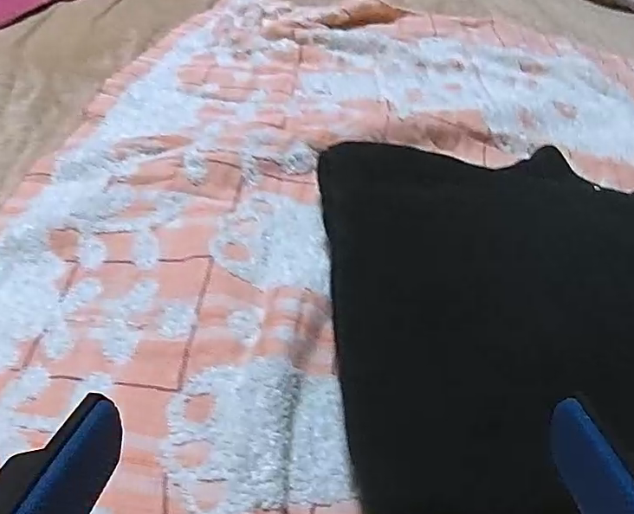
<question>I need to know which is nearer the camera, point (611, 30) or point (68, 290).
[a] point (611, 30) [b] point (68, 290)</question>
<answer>[b] point (68, 290)</answer>
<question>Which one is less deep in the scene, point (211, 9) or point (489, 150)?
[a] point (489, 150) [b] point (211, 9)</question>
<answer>[a] point (489, 150)</answer>
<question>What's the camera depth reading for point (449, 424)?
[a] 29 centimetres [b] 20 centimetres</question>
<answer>[b] 20 centimetres</answer>
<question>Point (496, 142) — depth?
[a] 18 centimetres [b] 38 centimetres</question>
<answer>[b] 38 centimetres</answer>
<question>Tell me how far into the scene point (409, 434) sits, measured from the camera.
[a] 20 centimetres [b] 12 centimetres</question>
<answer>[a] 20 centimetres</answer>
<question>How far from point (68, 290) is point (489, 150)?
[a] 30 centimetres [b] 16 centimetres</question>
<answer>[a] 30 centimetres</answer>
